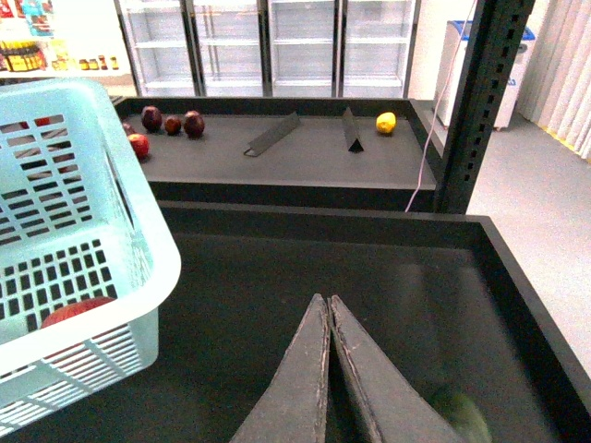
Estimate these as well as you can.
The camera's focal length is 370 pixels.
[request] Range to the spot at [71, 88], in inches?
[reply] About 14.7 in.
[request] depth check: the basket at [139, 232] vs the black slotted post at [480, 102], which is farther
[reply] It would be the black slotted post.
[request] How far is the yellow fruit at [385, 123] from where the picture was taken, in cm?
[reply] Approximately 125.0 cm.
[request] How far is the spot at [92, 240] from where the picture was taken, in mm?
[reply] Estimated at 458 mm.
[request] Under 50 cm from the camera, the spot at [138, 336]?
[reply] Yes.
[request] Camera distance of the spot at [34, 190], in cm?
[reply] 41.1 cm from the camera.
